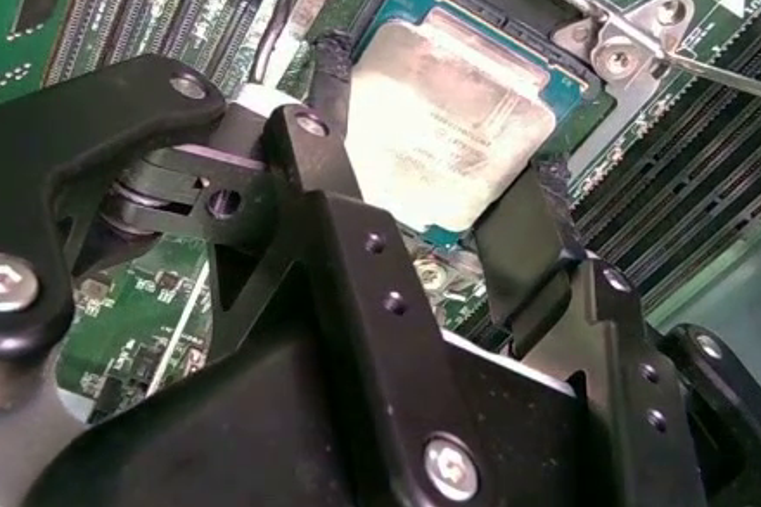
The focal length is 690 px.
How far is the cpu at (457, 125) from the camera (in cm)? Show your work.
Real size ≈ 4.3 cm
Edge pixels: (354, 65), (524, 164)
Apparent size = √((524 - 354)² + (164 - 65)²) = 197 px
Distance from the camera = focal length × real size / apparent size = 690 × 4.3 / 197 = 15.1 cm
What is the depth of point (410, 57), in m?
0.137
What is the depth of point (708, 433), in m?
0.103
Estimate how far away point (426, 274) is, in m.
0.175
